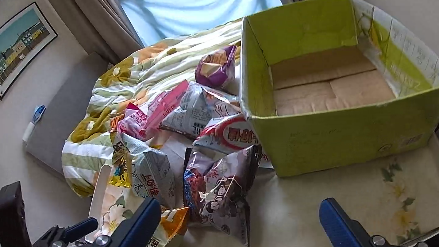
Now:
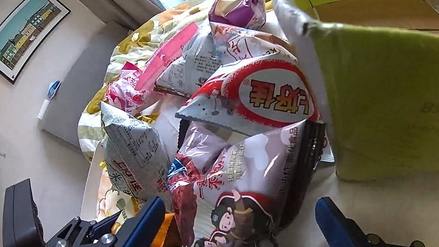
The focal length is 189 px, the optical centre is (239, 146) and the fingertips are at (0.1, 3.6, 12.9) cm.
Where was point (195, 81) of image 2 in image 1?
[191, 124]
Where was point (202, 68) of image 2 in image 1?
[197, 117]
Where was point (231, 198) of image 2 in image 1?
[222, 181]
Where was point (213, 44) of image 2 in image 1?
[204, 102]
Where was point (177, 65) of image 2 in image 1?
[179, 113]
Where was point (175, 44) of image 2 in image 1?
[172, 96]
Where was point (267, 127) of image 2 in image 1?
[236, 149]
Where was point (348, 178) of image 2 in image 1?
[282, 176]
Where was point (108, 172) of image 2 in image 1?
[127, 185]
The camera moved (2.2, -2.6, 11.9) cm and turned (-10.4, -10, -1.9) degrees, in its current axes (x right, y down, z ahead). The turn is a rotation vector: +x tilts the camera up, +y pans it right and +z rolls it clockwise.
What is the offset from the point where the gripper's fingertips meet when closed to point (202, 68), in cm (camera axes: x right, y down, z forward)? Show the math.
Match in image 1: (197, 117)
Lens distortion: small
With the camera's turn undone = (197, 117) rotated by (10.4, 10, 1.9) degrees = (231, 81)
Shift in x = 231 - 202 = 29 px
Pixels from centre = 231 - 239 = -8 px
Depth = (focal length * move right - pixels from centre * move ahead) / shift = (189 * 2.2 - (-8) * 11.9) / 29 = (415.8 - (-95.2)) / 29 = 511 / 29 = 17.6 cm
Right of the camera ~ -3.7 cm
Down from the camera ~ -7.8 cm
From the fingertips = (right, down, depth) - fingertips = (-3.7, -7.8, 17.6) - (0.1, 3.6, 12.9) = (-3.8, -11.4, 4.7) cm
Between the fingers? no
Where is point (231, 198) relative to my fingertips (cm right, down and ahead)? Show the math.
Match in image 1: (222, 181)
Lens distortion: small
With the camera's turn undone = (222, 181) rotated by (10.4, 10, 1.9) degrees = (255, 146)
Shift in y = 146 - 198 = -52 px
Pixels from centre = 146 - 146 = 0 px
Depth = (focal length * move down - pixels from centre * move ahead) / shift = (189 * (-2.6) - 0 * 11.9) / (-52) = (-491.4 - 0) / (-52) = -491.4 / (-52) = 9.4 cm
Right of the camera = (x - centre x) * depth / focal length = (231 - 239) * 9.4 / 189 = -0.4 cm
Down from the camera = (y - centre y) * depth / focal length = (198 - 146) * 9.4 / 189 = 2.6 cm
From the fingertips = (right, down, depth) - fingertips = (-0.4, 2.6, 9.4) - (0.1, 3.6, 12.9) = (-0.5, -1.0, -3.5) cm
Between the fingers? no
